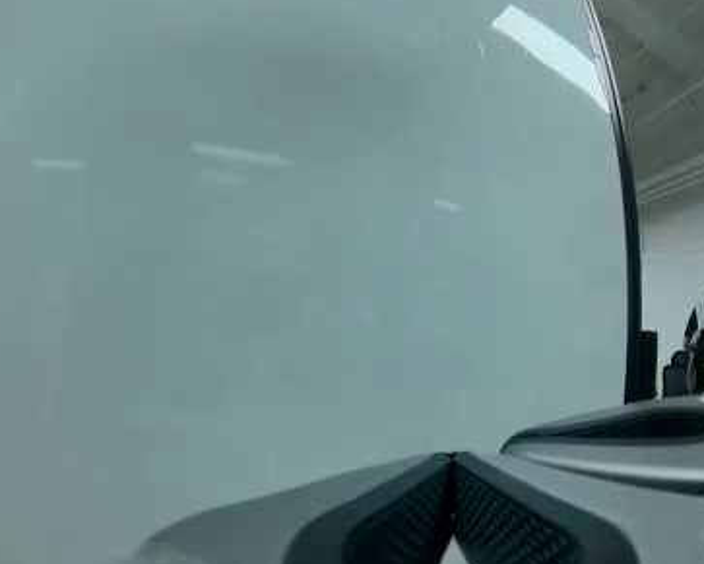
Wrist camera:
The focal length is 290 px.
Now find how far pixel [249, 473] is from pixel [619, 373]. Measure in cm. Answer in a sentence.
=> They're about 30.5 centimeters apart.
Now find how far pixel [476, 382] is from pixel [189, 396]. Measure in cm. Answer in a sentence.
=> They're about 17.7 centimeters apart.
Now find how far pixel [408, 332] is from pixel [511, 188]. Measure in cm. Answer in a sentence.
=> They're about 13.0 centimeters apart.
